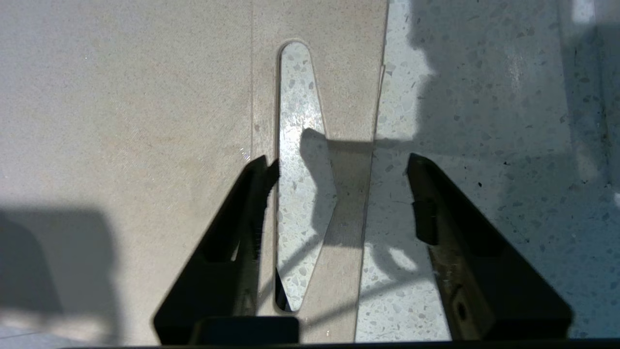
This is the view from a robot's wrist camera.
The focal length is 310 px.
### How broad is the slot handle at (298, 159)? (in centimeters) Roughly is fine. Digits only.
3

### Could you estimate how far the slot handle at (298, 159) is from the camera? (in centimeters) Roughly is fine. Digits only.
16

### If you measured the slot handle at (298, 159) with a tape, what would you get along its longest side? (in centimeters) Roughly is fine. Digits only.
13

